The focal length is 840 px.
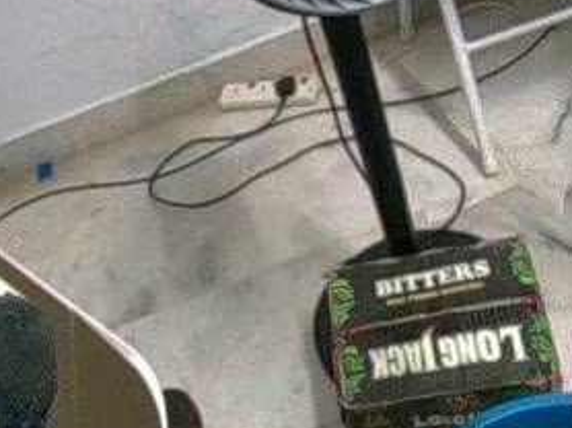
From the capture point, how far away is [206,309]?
1.194 meters

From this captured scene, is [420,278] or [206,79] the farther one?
[206,79]

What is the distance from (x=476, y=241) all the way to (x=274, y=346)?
30.3 cm

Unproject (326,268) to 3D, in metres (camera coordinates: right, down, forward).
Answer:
(0.058, 0.080, 1.192)

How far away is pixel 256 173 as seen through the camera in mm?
1366

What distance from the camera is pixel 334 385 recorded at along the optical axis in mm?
1056

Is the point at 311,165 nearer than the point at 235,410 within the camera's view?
No

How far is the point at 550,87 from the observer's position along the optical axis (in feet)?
4.418

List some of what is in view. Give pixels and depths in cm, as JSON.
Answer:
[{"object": "black Long Jack carton", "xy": [439, 342], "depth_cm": 90.0}]

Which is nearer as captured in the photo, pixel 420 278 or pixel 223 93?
pixel 420 278

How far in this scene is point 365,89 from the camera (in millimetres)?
869

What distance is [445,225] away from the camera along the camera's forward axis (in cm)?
120.3

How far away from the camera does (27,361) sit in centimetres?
9.1

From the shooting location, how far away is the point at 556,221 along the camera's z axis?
3.812 feet

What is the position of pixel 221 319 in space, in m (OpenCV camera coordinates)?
(-0.091, 0.152, 1.175)

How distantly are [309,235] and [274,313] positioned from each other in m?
0.146

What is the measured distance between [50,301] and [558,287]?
2.689 ft

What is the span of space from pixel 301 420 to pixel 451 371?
238 mm
